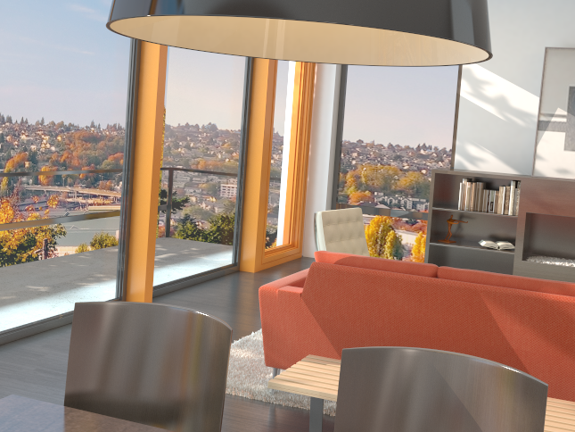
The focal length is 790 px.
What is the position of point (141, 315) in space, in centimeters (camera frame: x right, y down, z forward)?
(-40, 27, 222)

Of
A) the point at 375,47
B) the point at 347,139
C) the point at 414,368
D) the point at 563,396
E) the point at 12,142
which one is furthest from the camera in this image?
the point at 347,139

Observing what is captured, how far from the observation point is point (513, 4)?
8167mm

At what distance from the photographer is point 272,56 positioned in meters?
1.45

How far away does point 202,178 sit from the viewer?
722cm

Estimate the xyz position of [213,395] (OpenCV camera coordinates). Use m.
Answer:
(-0.19, 0.46, 2.06)

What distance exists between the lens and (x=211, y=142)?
7295 millimetres

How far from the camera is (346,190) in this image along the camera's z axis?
360 inches

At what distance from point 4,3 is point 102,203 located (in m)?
1.66

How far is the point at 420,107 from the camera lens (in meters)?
8.72

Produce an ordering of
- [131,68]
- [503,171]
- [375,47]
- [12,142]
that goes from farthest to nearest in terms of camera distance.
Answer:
[503,171], [131,68], [12,142], [375,47]

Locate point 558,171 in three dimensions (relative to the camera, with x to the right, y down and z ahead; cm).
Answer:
(271, -44, 778)

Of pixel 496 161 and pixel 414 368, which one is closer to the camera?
pixel 414 368

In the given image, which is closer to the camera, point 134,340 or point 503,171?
point 134,340

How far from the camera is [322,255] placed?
4112 millimetres

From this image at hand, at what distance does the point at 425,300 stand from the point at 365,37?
2583 millimetres

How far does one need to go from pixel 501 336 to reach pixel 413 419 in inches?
76.6

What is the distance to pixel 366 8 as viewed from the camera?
91 cm

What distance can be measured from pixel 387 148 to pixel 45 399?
556 cm

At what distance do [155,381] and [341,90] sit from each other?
282 inches

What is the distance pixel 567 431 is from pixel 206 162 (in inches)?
185

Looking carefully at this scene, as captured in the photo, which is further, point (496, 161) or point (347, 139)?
point (347, 139)

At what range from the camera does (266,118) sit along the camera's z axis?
7.85 metres
